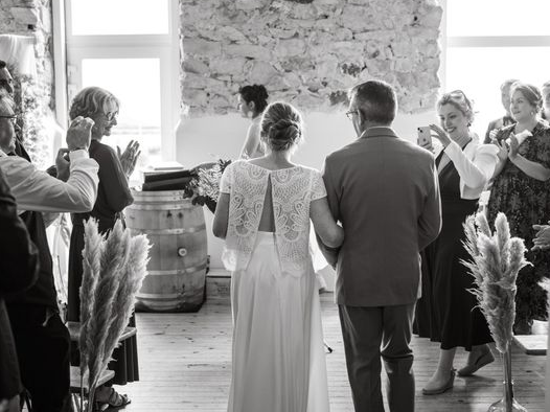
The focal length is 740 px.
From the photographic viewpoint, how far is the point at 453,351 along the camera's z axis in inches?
164

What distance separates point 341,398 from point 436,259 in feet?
3.07

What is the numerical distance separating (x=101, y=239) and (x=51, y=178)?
359mm

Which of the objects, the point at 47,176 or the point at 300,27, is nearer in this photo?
the point at 47,176

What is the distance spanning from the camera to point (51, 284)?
260cm

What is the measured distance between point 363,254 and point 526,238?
6.19 ft

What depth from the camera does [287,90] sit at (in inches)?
262

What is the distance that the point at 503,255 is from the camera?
3.23 metres

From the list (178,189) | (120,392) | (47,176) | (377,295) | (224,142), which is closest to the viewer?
(47,176)

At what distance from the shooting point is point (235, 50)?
21.7 ft

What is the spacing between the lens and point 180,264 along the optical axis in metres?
5.77

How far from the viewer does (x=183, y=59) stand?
6.68 meters

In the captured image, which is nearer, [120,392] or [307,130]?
[120,392]

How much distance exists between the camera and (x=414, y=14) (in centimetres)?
657

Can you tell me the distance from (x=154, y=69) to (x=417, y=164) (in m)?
4.55

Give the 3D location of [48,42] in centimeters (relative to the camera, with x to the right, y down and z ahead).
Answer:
(-209, -151, 675)

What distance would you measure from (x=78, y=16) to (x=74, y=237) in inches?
155

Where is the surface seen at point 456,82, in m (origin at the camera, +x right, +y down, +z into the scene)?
(1.70, -1.16, 6.94)

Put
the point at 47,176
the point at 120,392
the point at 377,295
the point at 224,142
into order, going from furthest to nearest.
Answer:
the point at 224,142 > the point at 120,392 > the point at 377,295 > the point at 47,176

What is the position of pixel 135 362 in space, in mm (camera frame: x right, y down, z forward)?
(-750, 839, 3947)

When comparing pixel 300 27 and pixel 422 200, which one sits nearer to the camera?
pixel 422 200

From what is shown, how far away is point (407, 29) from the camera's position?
21.6ft

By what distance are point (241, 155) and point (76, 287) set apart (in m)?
2.82
